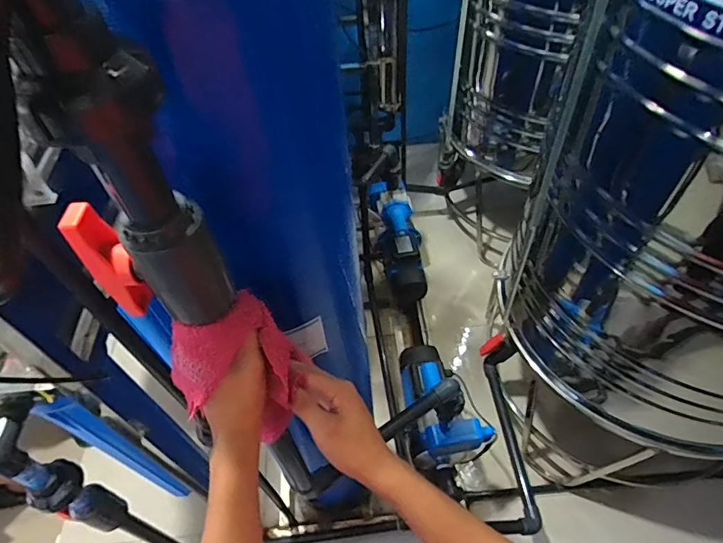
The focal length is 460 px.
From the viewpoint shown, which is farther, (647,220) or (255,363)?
(647,220)

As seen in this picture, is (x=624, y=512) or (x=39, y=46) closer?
(x=39, y=46)

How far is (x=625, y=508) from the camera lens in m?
1.288

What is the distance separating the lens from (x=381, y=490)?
1.344 ft

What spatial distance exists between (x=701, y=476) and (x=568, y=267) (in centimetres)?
74.1

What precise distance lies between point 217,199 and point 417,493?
32.3 centimetres

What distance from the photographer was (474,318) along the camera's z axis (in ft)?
5.921

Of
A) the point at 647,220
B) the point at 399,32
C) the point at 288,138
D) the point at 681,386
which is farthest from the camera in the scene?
the point at 399,32

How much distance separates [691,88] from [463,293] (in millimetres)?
1370

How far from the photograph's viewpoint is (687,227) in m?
1.292

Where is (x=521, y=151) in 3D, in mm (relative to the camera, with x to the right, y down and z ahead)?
(528, -396, 1519)

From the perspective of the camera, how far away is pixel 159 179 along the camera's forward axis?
0.934ft

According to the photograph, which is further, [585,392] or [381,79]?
[381,79]

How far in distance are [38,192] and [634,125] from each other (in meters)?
0.780

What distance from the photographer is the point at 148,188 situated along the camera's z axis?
0.278 metres

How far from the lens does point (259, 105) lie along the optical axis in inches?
15.88

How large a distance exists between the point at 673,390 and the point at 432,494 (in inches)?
26.71

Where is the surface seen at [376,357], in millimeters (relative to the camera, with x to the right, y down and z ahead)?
(49, 282, 1523)

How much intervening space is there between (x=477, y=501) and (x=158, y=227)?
133.1 centimetres

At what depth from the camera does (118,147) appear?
253 millimetres

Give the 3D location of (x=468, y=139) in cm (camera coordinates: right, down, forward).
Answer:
(38.8, -47.9, 167.4)

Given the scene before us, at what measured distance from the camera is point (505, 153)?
1.590 m

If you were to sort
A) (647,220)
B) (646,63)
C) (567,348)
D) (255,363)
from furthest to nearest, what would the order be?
1. (567,348)
2. (647,220)
3. (646,63)
4. (255,363)
